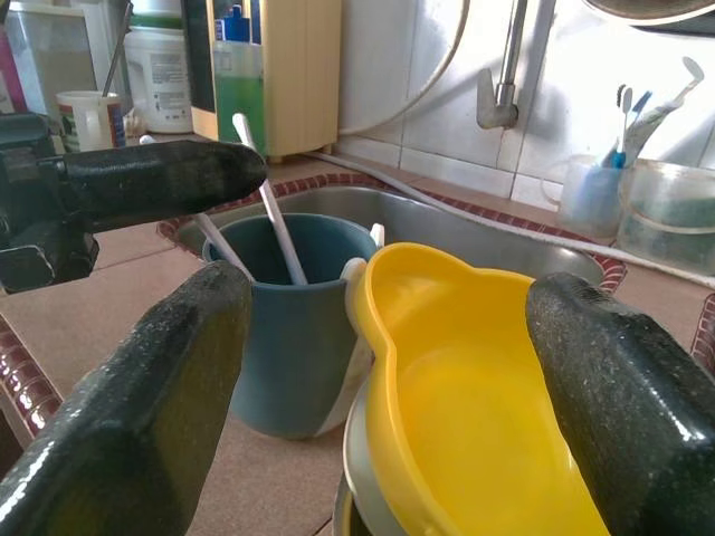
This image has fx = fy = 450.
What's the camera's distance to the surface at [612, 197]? 19 inches
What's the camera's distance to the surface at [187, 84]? 32 inches
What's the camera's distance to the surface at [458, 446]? 6 inches
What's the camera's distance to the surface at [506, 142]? 24 inches
